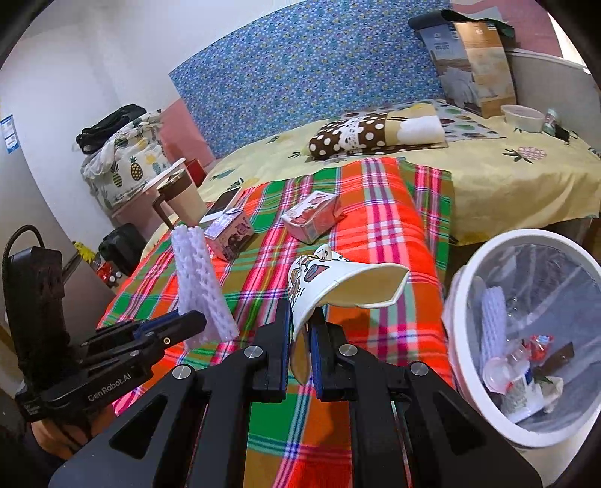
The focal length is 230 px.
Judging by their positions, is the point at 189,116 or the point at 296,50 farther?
the point at 189,116

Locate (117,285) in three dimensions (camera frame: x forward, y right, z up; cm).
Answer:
(100.2, -98.7, -20.2)

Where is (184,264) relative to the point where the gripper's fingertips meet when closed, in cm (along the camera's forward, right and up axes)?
(5.2, -9.4, 2.4)

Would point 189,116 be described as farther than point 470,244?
Yes

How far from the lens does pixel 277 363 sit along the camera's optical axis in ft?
0.245

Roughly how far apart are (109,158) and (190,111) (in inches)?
29.29

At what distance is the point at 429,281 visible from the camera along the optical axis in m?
0.200

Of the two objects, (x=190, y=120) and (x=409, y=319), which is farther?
(x=190, y=120)

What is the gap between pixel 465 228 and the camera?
18.62 inches

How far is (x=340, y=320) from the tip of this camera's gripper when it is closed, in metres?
0.092

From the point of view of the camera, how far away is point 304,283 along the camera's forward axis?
0.385 feet

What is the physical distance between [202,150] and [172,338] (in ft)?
5.560

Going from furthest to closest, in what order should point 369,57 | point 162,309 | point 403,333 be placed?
point 369,57 > point 162,309 > point 403,333

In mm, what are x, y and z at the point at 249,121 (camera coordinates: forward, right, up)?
(1340, -296, 846)

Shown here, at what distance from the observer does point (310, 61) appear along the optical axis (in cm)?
101.7

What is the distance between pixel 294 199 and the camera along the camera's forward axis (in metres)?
0.415

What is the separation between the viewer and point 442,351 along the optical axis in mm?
146

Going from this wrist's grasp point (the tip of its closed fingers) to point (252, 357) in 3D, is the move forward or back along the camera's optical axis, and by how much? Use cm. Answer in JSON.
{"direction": "back", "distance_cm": 5.4}

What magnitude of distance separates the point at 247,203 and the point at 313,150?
1.360 ft

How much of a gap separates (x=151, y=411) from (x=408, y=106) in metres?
1.453

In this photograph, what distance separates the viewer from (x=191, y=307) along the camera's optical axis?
17.5cm

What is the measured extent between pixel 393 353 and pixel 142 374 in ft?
0.582

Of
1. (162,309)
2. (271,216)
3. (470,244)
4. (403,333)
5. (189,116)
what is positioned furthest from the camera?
(189,116)

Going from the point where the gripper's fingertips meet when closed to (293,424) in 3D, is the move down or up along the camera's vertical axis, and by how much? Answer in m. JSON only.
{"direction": "down", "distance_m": 0.099}

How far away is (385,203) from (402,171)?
212 mm

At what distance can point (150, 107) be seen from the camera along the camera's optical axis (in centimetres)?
122.6

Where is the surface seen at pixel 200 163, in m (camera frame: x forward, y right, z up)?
(1.472, -0.666, 0.613)
